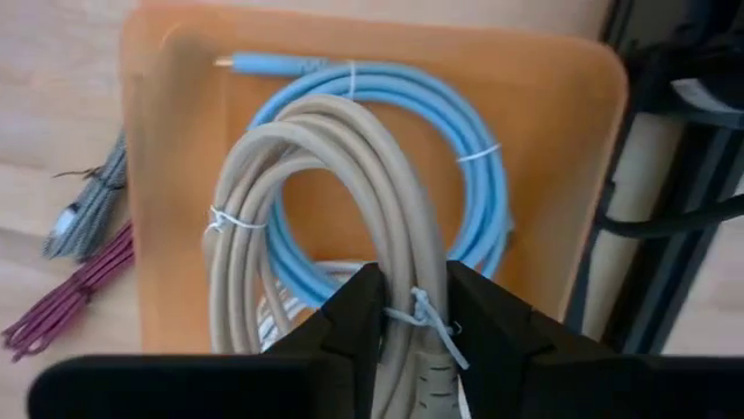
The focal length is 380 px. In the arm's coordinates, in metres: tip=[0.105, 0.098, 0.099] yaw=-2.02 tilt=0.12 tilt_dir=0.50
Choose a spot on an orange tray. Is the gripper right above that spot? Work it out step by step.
Orange tray: at (348, 52)
Spot straight below the gripper: (410, 275)
Gap right in the image: about -0.035 m
Gap up in the image: about 0.073 m
Image right, in the arm's axes = (cos(yaw), sin(yaw)) = (cos(-2.02), sin(-2.02)) = (-0.434, -0.901)
Image up, in the arm's axes = (-sin(yaw), cos(yaw)) = (0.901, -0.434)
Move = gap right * image right + gap up * image up = -0.035 * (-0.434, -0.901) + 0.073 * (0.901, -0.434) = (0.081, 0.000) m
New position = tip + move = (0.105, 0.098) + (0.081, 0.000) = (0.186, 0.098) m
Length of the move = sqrt(0.081^2 + 0.000^2) = 0.081 m
Lined up (within 0.02 m)? 0.081 >= 0.02, so no
